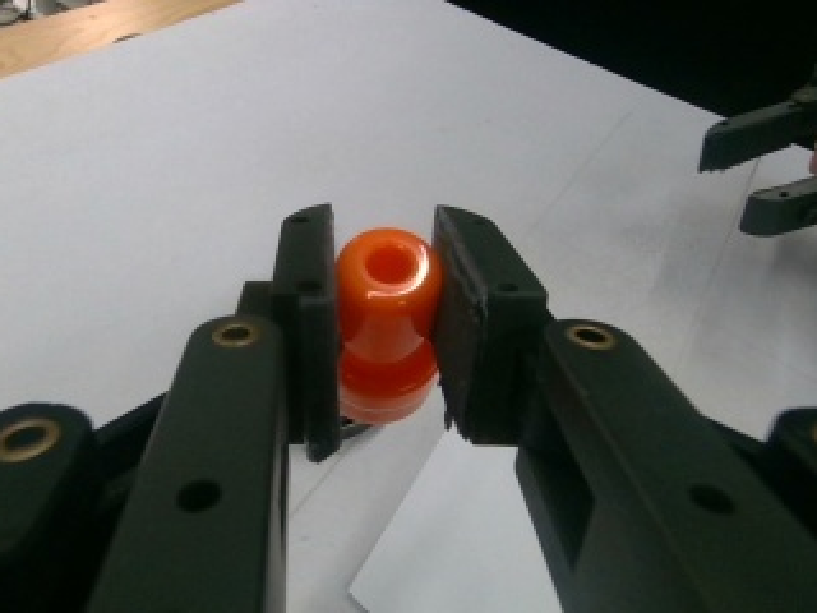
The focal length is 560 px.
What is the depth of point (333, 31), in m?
0.426
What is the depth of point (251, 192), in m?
0.287
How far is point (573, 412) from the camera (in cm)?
6.8
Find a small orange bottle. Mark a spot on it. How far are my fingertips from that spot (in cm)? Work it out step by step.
Where the fingertips would meet: pixel (369, 282), depth ≈ 10.8 cm
Small orange bottle: pixel (386, 261), depth ≈ 10.5 cm
Ahead = object depth - fingertip depth = 10.5 - 10.8 = -0.3 cm
Right of the fingertips ≈ 0.3 cm
Down from the fingertips ≈ -0.4 cm
Total distance = sqrt(ahead^2 + right^2 + down^2) = sqrt((-0.3)^2 + 0.3^2 + (-0.4)^2) = 0.6 cm
